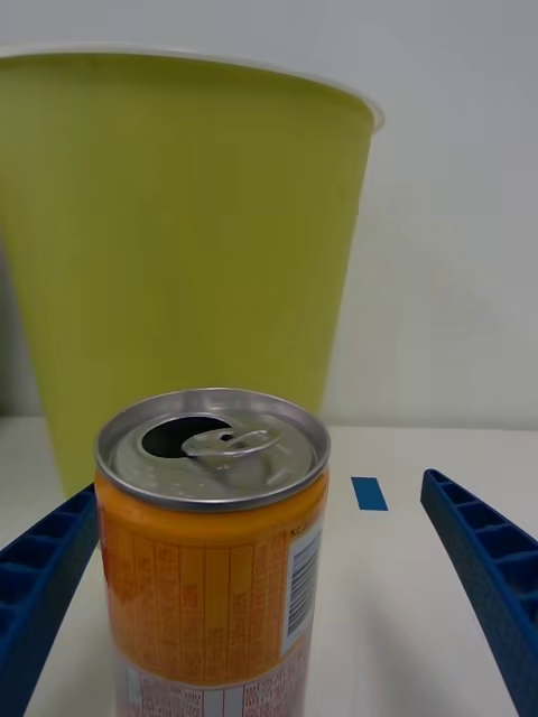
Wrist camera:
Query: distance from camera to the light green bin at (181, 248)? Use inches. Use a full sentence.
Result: The camera sees the light green bin at (181, 248) at a depth of 6.5 in.
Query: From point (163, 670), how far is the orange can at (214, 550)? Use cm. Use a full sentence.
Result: The orange can at (214, 550) lies at a distance from point (163, 670) of about 3.4 cm.
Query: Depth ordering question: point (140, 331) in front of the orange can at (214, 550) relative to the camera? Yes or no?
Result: No.
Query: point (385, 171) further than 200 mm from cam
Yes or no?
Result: Yes.
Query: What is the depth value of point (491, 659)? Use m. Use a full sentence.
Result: The range from the camera to point (491, 659) is 0.192 m.
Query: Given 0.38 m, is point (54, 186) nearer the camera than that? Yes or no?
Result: Yes.
